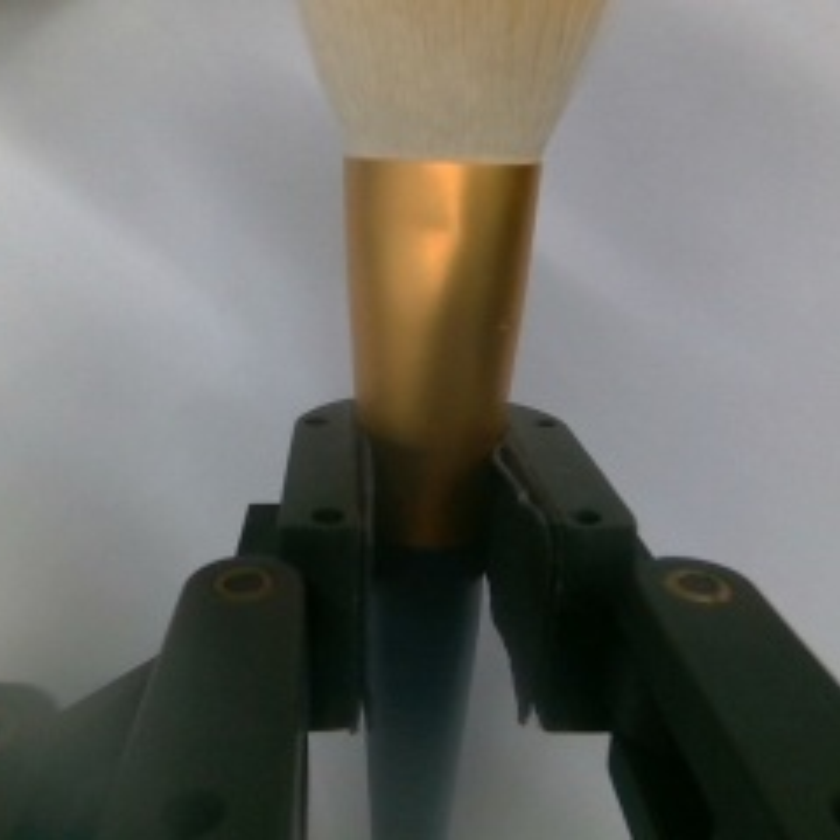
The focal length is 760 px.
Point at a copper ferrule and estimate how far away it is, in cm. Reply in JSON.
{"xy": [442, 215], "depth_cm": 6.8}
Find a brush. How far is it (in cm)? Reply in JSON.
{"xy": [446, 71], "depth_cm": 6.3}
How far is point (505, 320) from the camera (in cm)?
7.5
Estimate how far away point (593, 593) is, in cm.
7.1
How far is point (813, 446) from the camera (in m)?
0.15
